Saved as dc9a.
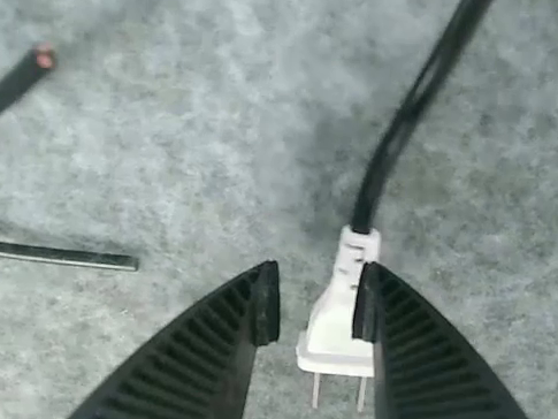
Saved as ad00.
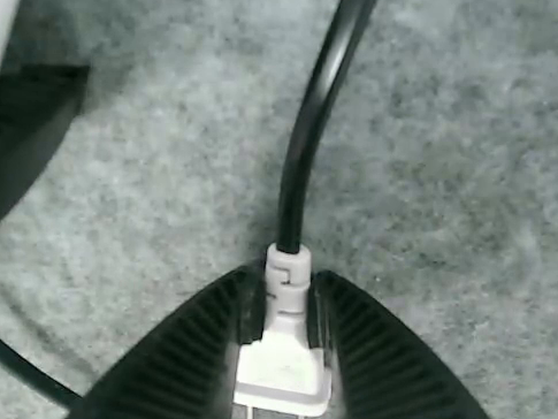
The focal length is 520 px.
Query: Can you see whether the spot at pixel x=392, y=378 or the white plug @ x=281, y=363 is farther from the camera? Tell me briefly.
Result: Looks like the white plug @ x=281, y=363.
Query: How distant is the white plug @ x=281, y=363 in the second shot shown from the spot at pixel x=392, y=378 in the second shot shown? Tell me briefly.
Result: 3.8 centimetres
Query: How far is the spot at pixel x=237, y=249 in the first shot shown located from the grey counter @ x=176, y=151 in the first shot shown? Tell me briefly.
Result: 3.0 centimetres
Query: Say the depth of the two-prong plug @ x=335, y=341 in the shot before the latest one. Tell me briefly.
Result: Around 13.3 centimetres.
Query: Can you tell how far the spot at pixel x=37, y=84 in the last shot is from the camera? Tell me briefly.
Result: Estimated at 9.4 centimetres.
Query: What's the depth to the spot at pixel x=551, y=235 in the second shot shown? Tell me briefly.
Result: It's about 11.1 centimetres away.
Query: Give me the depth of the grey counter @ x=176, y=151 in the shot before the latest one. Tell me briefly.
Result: I'd estimate 12.9 centimetres.
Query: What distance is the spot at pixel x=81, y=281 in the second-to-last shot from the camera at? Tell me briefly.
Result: Looks like 14.5 centimetres.
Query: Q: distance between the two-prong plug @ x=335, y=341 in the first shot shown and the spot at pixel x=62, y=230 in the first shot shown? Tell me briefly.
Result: The distance is about 7.6 centimetres.
